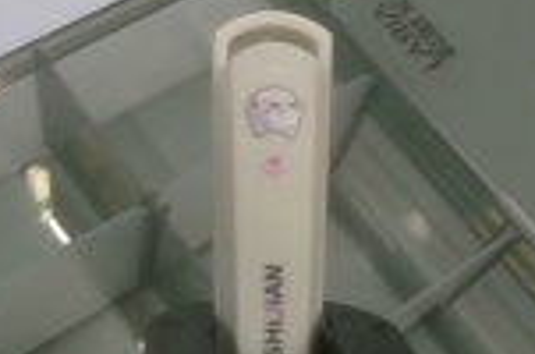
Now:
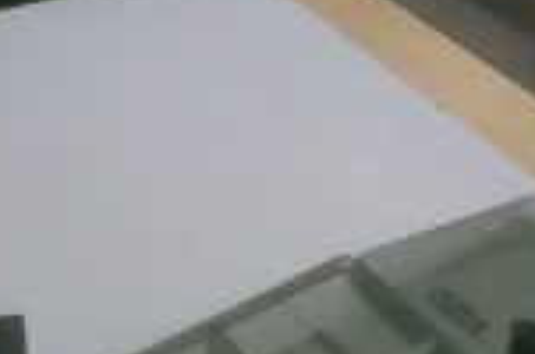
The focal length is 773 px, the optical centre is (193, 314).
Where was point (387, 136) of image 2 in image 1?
out of view
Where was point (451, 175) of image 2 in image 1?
out of view
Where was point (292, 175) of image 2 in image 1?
out of view
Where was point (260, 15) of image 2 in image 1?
out of view
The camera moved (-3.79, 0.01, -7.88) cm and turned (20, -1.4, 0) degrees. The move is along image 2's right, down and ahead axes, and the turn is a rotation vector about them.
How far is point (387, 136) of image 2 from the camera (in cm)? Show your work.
In image 1: out of view, so can't triangulate
Estimated depth ≈ 41.4 cm
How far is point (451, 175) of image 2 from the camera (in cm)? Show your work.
In image 1: out of view, so can't triangulate
Estimated depth ≈ 39.6 cm
